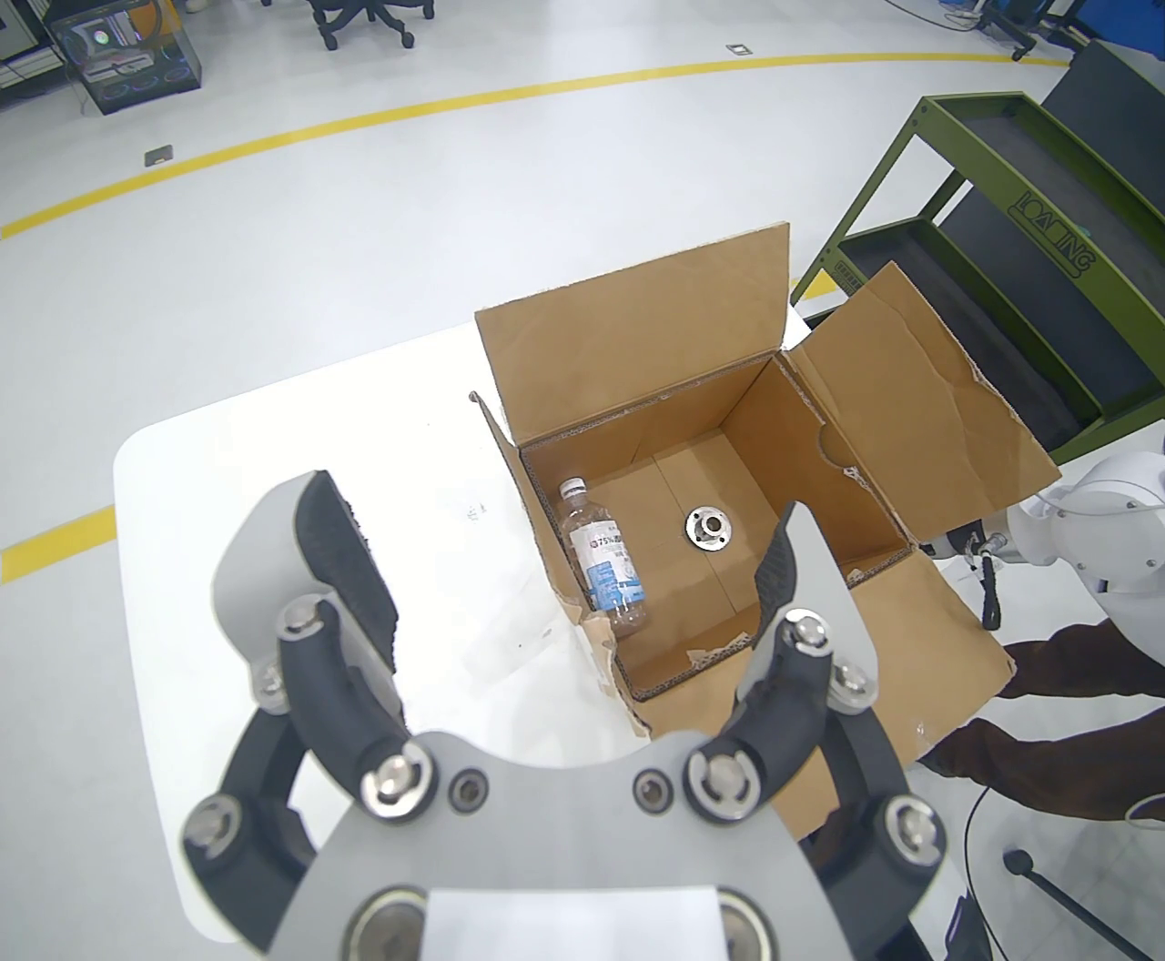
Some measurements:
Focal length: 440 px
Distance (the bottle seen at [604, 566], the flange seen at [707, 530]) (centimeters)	16
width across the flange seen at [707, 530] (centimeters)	6
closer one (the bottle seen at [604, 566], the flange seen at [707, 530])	bottle
